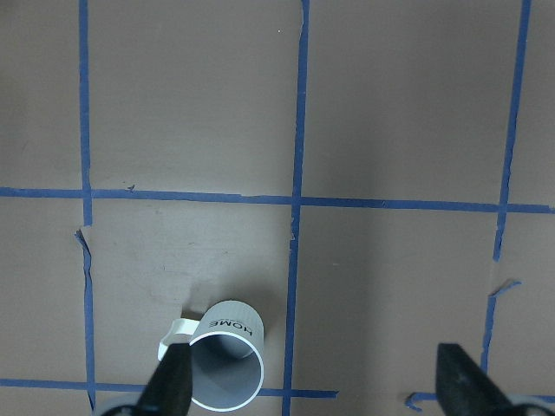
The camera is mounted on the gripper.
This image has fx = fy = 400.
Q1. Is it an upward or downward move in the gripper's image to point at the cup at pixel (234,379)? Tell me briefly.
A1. Down, as the camera sees it.

